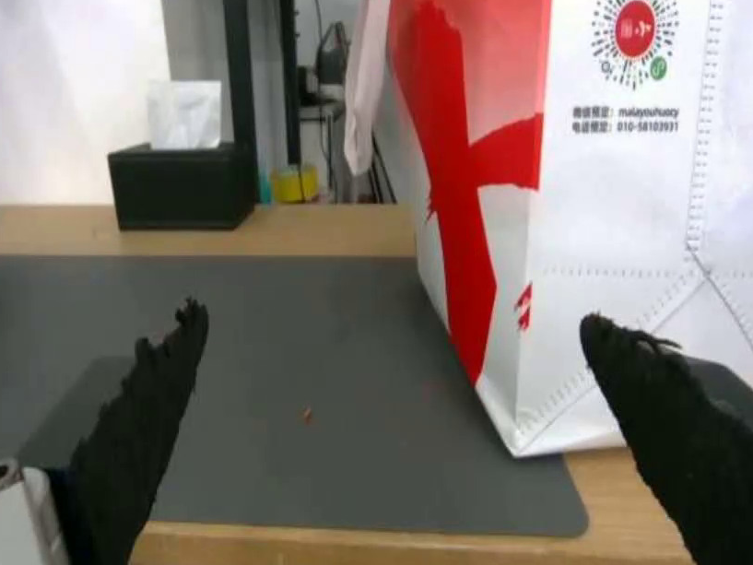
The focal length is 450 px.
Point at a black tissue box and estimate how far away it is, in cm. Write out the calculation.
Position in the image: (188, 189)
Opposite edges: (112, 188), (255, 185)
Span in the image = √((255 - 112)² + (188 - 185)²) = 143 px
Real span ≈ 22.9 cm
Distance from the camera = focal length × real span / span in the image = 450 × 22.9 / 143 = 72.1 cm
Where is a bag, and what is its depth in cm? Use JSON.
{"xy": [591, 145], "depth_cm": 24.9}
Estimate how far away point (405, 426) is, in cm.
33.8
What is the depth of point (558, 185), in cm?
25.4
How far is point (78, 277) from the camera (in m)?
0.572
